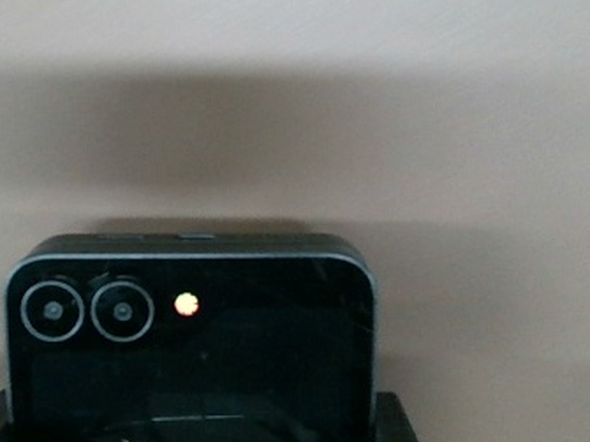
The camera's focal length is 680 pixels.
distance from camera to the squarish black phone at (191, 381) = 131mm
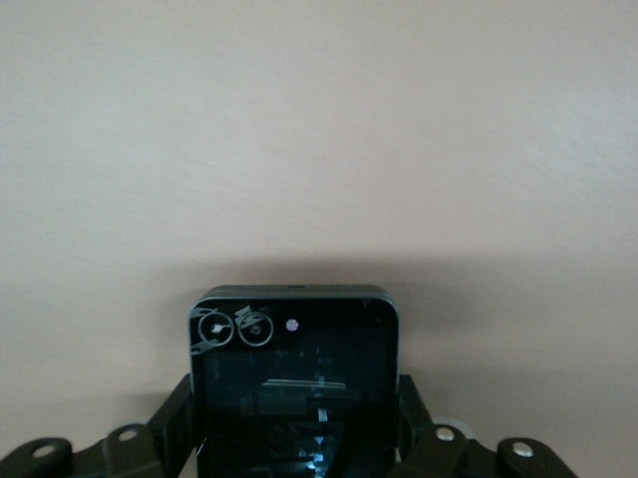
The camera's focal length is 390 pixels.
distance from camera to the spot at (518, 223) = 160mm
